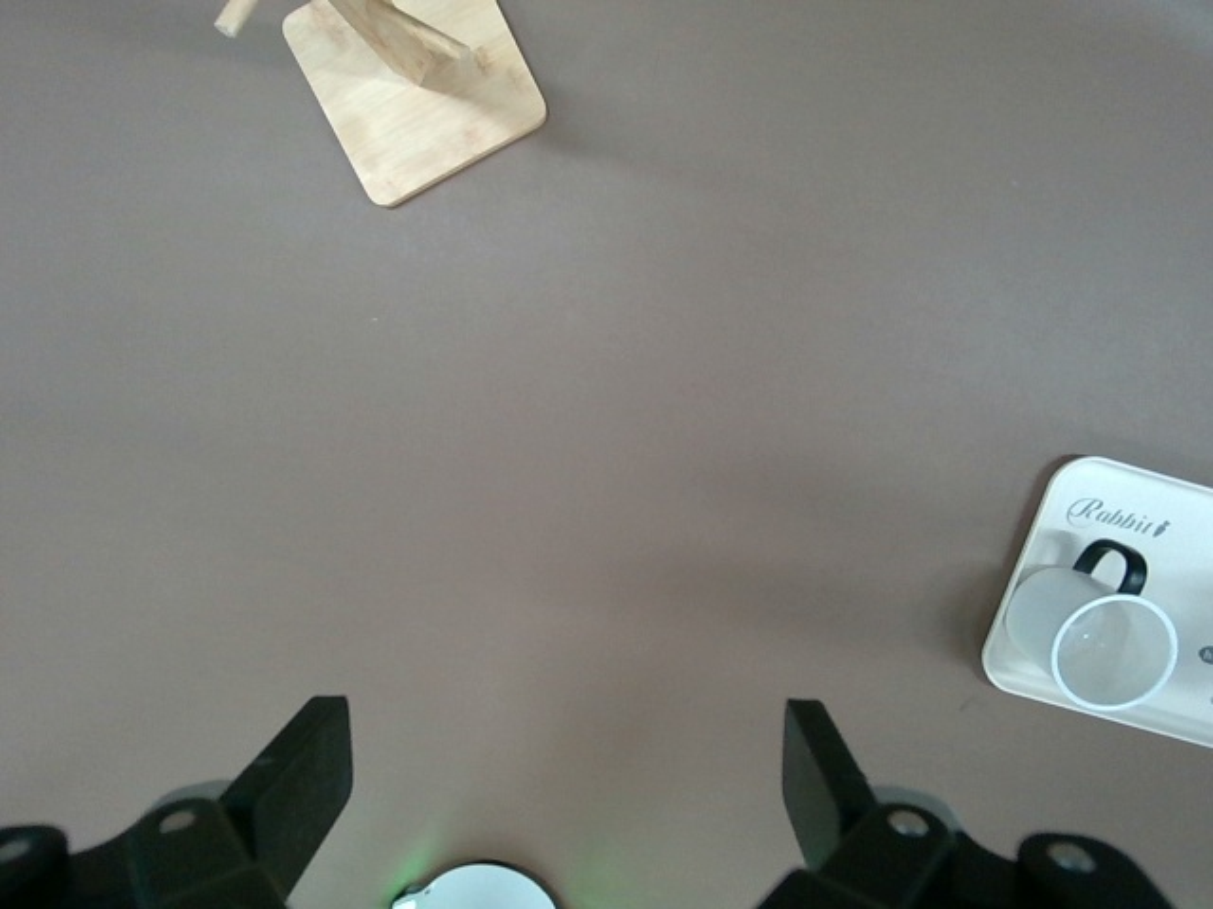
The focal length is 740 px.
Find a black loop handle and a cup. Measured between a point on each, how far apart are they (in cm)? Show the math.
Black loop handle: at (1134, 563), depth: about 57.1 cm
Cup: at (1102, 639), depth: about 63.2 cm
Offset across the image: about 7.6 cm
Depth offset = 63.2 - 57.1 = 6.1 cm
Distance = sqrt(offset across the image^2 + depth offset^2) = sqrt(7.6^2 + 6.1^2) = 9.7 cm
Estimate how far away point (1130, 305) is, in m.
0.60
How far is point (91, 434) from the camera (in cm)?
64.3
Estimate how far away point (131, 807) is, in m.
0.71
